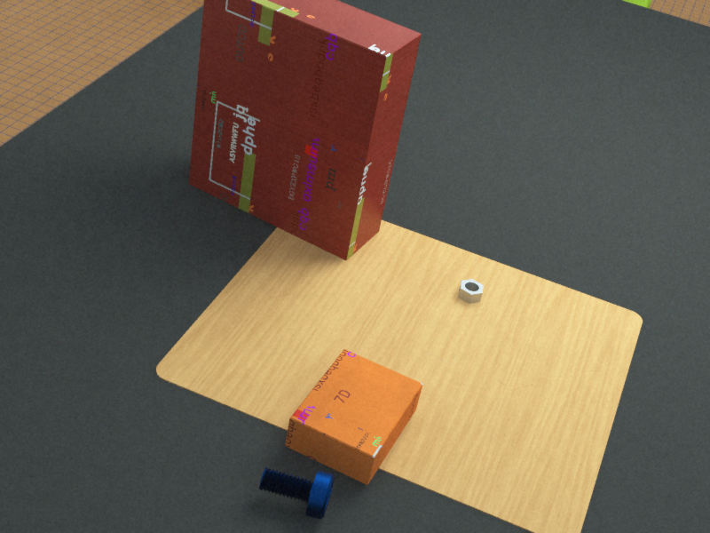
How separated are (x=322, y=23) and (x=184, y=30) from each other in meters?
0.437

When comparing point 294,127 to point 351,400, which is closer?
point 351,400

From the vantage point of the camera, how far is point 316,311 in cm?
89.5

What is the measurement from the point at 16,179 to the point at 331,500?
1.439 ft

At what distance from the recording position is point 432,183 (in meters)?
1.083

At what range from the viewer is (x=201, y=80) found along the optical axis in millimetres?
944

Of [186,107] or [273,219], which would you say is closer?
[273,219]

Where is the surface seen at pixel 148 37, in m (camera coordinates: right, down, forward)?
(-0.563, -0.624, 2.982)

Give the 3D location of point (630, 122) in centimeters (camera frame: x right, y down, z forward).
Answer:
(31.7, -16.6, 125.9)

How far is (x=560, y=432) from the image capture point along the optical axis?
32.62 inches

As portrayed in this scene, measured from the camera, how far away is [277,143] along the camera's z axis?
36.75 inches

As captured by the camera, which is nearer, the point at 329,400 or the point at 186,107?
the point at 329,400

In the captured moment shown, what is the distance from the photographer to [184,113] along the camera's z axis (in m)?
1.113

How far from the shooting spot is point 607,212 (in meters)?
1.093

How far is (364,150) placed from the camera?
2.920 feet

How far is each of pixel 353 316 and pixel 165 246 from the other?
0.175 m

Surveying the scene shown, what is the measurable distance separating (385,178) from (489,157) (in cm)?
22.3
